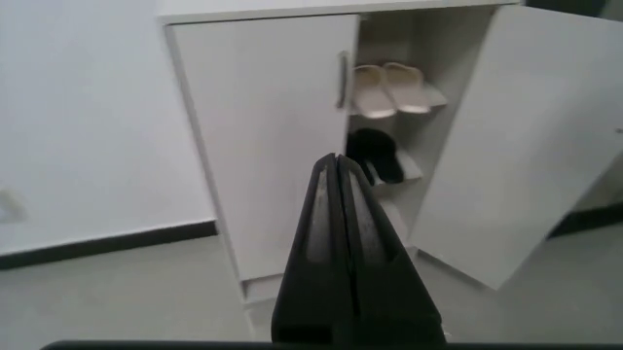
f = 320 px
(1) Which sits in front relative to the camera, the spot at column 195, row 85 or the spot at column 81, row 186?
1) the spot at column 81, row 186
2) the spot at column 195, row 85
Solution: 2
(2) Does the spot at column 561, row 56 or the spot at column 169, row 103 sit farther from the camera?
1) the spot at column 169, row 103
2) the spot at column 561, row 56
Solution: 1
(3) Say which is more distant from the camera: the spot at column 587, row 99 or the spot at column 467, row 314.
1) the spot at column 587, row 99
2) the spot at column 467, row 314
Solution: 2
